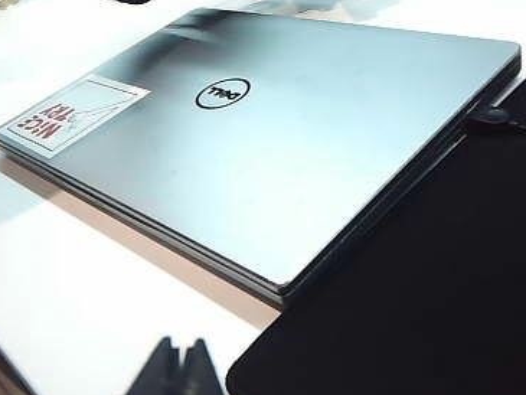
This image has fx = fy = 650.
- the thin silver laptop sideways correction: right by 0.8 cm
